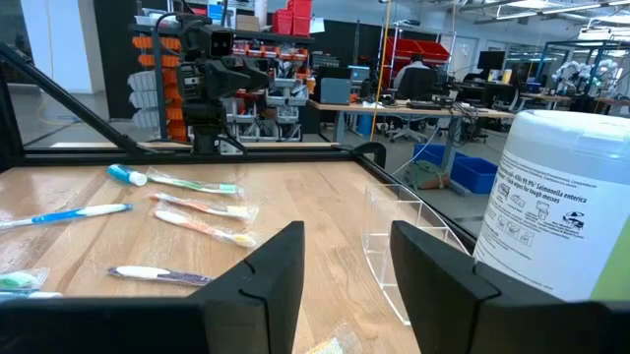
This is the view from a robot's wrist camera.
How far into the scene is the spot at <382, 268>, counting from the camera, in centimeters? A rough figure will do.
39 cm
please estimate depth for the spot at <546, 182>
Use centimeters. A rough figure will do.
22 cm
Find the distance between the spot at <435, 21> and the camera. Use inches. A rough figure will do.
187 in
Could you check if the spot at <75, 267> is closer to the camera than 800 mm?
yes
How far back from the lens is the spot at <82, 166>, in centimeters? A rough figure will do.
64 cm
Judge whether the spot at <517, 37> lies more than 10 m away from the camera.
no
